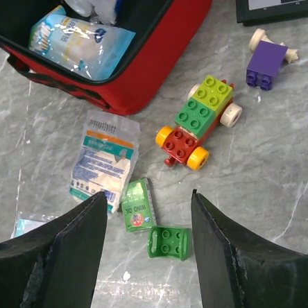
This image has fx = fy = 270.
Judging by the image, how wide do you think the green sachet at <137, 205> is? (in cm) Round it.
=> ~4 centimeters
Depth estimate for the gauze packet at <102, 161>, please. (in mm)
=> ~347 millimeters
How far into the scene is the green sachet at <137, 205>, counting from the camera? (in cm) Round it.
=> ~32 centimeters
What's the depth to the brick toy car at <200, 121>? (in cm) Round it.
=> ~29 centimeters
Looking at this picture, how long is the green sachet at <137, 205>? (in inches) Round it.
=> ~2 inches
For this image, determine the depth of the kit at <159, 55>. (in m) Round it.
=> ~0.32 meters
